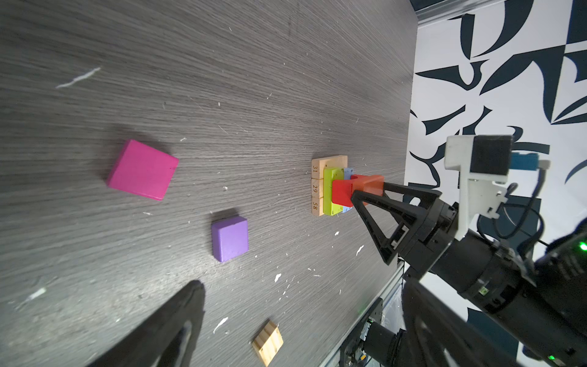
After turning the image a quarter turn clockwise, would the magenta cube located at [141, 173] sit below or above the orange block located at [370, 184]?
above
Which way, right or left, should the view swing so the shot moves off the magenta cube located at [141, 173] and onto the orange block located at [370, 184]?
right
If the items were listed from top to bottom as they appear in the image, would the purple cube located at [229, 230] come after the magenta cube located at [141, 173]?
yes
